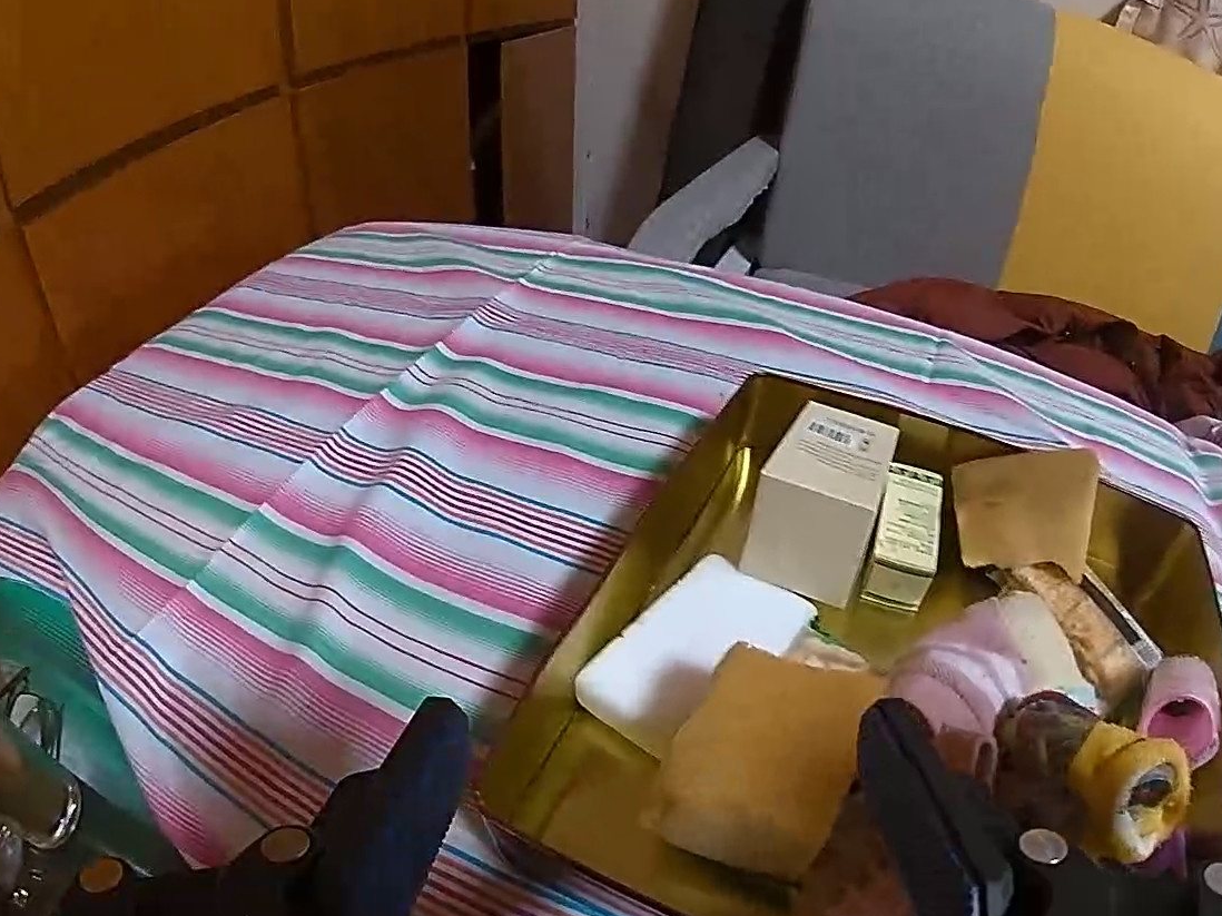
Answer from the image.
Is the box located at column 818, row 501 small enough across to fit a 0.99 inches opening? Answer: no
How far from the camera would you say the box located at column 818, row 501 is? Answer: 26.4 centimetres
